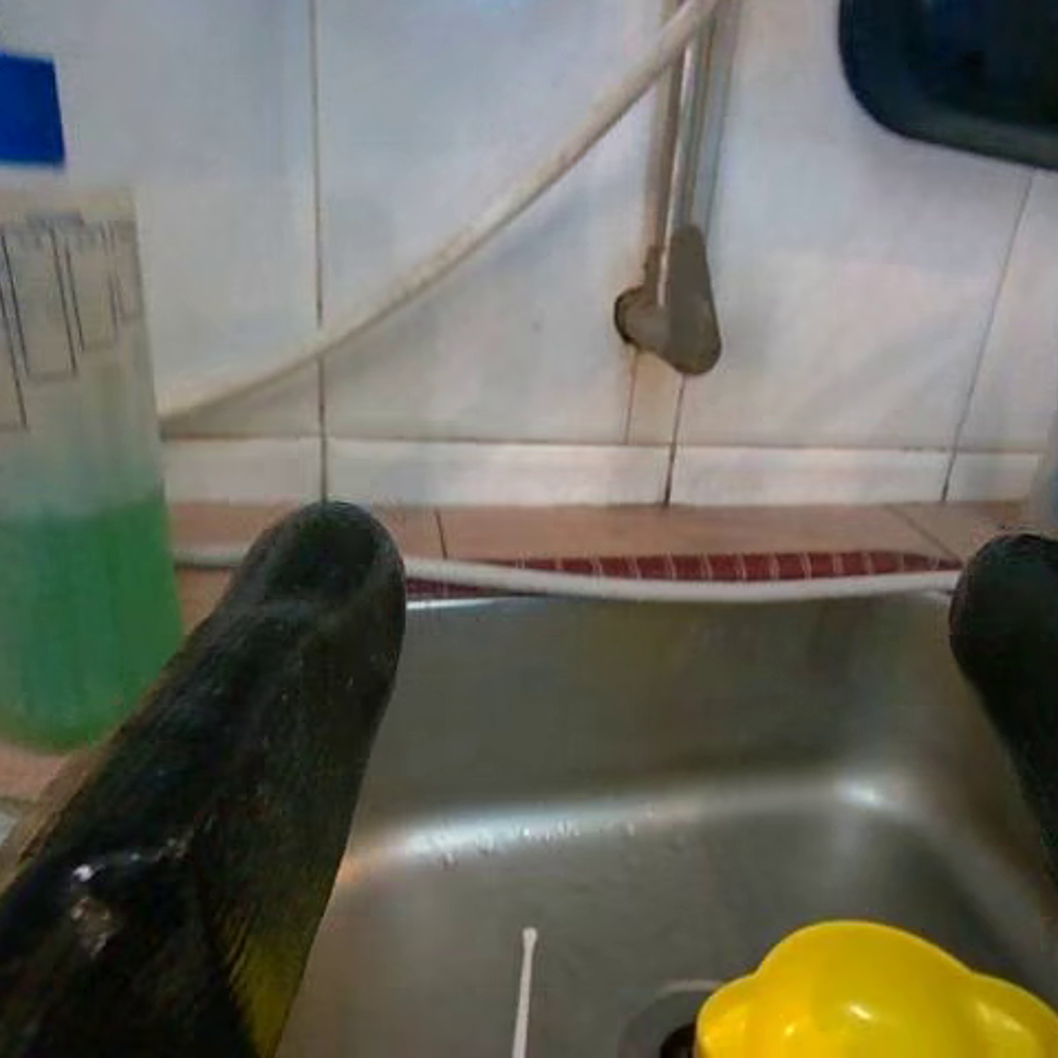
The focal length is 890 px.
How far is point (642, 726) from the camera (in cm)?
47.2
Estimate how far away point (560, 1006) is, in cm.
39.6
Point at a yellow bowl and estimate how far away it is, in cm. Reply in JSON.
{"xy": [882, 1019], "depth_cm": 36.1}
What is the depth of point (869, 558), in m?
0.490
